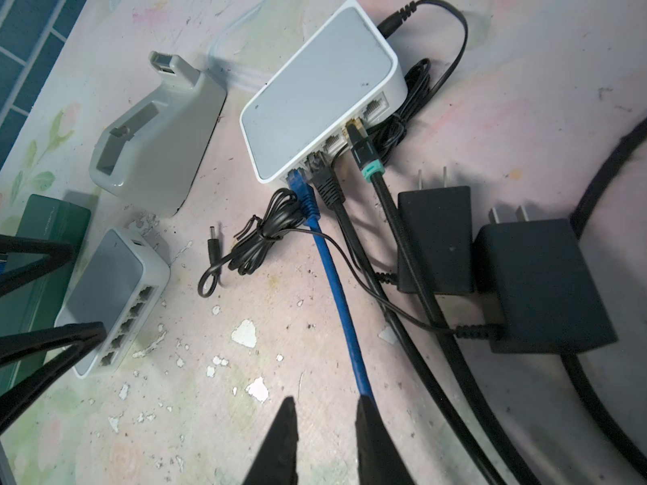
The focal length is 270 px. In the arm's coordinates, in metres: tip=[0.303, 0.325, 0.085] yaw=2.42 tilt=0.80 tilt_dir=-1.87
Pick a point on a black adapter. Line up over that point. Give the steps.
Black adapter: pixel (435, 211)
Spot straight below the gripper: (366, 377)
Offset right in the image ~ 0.045 m
Offset up in the image ~ 0.078 m
Image right, in the arm's axes = (cos(yaw), sin(yaw)) = (cos(2.42), sin(2.42)) = (-0.751, 0.661)
Image up, in the arm's axes = (-sin(yaw), cos(yaw)) = (-0.661, -0.751)
Move = offset right * image right + offset up * image up = 0.045 * (-0.751, 0.661) + 0.078 * (-0.661, -0.751) = (-0.085, -0.029) m
New position = tip + move = (0.303, 0.325) + (-0.085, -0.029) = (0.218, 0.296) m
Length of the move = sqrt((-0.085)**2 + (-0.029)**2) = 0.090 m
Already lined up (within 0.02 m)? 0.090 >= 0.02, so no
